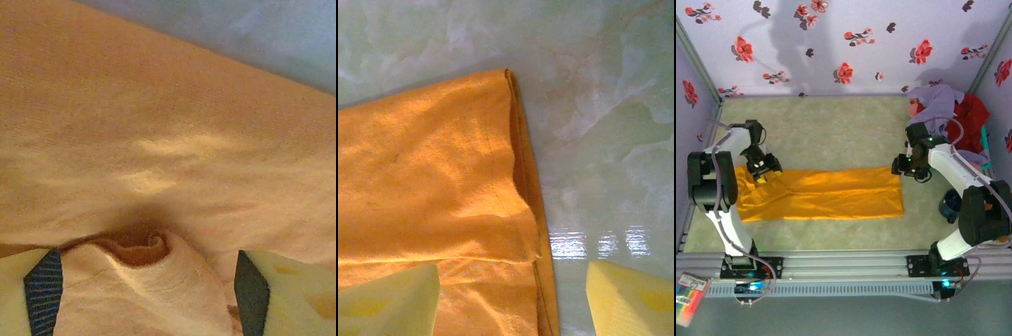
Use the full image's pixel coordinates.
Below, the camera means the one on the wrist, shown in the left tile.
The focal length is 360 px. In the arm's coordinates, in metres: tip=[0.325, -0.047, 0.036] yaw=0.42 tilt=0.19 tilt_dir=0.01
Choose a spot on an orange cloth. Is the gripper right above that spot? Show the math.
Orange cloth: at (125, 96)
Spot straight below the gripper: (137, 195)
Gap right in the image ≈ -0.003 m
Gap up in the image ≈ 0.035 m
Image right, in the arm's axes = (cos(yaw), sin(yaw)) = (cos(0.42), sin(0.42)) = (0.913, 0.408)
Image up, in the arm's axes = (-sin(yaw), cos(yaw)) = (-0.408, 0.913)
Move = gap right · image right + gap up · image up = -0.003 · (0.913, 0.408) + 0.035 · (-0.408, 0.913) = (-0.017, 0.031) m
New position = tip + move = (0.325, -0.047) + (-0.017, 0.031) = (0.308, -0.016) m
Distance to move = √((-0.017)² + 0.031²) = 0.035 m
Lined up (within 0.02 m)? 0.035 ≥ 0.02, so no
